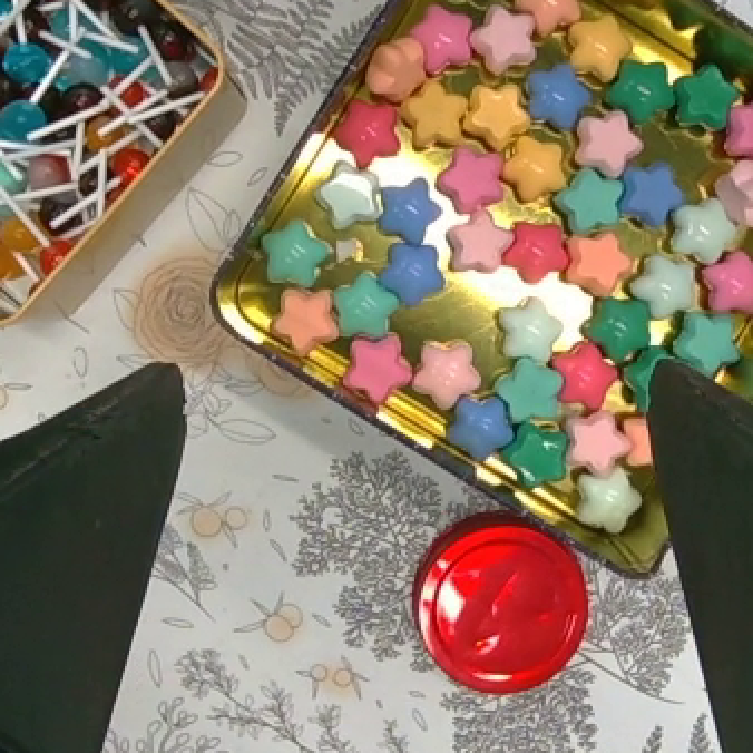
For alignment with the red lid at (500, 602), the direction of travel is right.
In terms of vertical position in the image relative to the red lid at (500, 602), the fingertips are further up.
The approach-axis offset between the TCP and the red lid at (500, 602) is 3.0cm.
